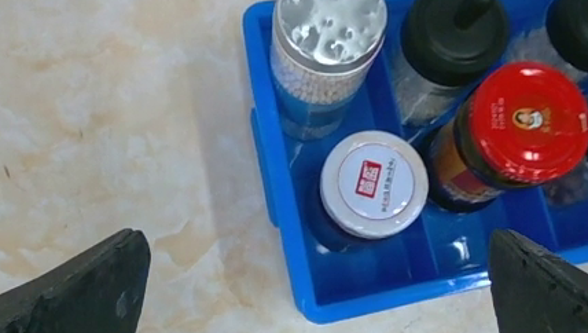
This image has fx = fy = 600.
Say whether point (312, 109) sits closer to the lens than point (573, 237) does. Reply YES or NO.
=> YES.
How far is the tray at (383, 296) from me, looking through this camera? Use a full sentence.
=> The tray at (383, 296) has a depth from the camera of 338mm.
So how far away from us is point (107, 262) in this picture? Use a full sentence.
=> The camera is separated from point (107, 262) by 121mm.
I'd like to know the distance between the tray at (383, 296) and point (352, 15). Use a full sentence.
=> The real-world distance between the tray at (383, 296) and point (352, 15) is approximately 157mm.
